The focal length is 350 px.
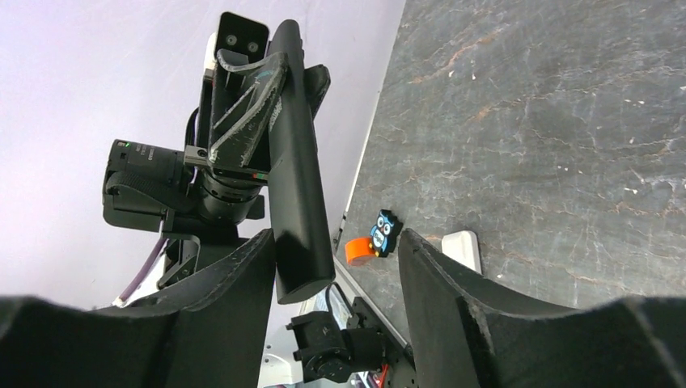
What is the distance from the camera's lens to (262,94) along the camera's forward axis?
0.585 feet

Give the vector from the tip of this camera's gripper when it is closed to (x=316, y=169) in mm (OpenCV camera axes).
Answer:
(-9, -28, 2)

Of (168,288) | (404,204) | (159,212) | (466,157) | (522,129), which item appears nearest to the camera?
(168,288)

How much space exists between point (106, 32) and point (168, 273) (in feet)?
1.44

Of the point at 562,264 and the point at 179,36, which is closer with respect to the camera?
the point at 562,264

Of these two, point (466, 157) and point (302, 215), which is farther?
point (466, 157)

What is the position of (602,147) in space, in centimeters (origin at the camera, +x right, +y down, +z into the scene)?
(23.4, -4.3, 31.1)

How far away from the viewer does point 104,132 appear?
0.58 metres

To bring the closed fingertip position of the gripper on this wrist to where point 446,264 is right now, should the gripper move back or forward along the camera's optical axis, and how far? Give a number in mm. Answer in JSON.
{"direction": "back", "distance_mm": 48}

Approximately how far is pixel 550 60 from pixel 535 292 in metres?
0.24

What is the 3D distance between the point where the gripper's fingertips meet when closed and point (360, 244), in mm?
464

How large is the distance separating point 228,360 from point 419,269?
6.1 cm

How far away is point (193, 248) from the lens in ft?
1.05

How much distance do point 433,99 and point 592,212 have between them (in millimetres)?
283

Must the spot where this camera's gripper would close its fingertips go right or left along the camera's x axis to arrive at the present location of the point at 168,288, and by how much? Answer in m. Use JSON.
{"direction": "left", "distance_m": 0.041}

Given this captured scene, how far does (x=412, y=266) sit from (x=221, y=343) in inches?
2.66

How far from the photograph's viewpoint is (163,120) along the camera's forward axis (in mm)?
608

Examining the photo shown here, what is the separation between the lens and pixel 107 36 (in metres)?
0.54

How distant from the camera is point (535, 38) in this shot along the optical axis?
0.39 metres

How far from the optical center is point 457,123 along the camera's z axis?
474mm

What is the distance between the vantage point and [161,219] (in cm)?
30.1

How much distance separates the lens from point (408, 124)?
1.881 feet

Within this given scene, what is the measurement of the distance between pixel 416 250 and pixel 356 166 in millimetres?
676

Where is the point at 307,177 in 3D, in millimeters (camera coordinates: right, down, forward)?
(-14, -7, 146)

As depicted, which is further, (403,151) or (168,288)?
(403,151)

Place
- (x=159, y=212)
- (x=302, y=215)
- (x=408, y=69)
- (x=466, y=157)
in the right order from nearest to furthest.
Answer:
(x=302, y=215) → (x=159, y=212) → (x=466, y=157) → (x=408, y=69)

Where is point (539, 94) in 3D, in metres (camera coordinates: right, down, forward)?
(0.212, -0.107, 0.372)
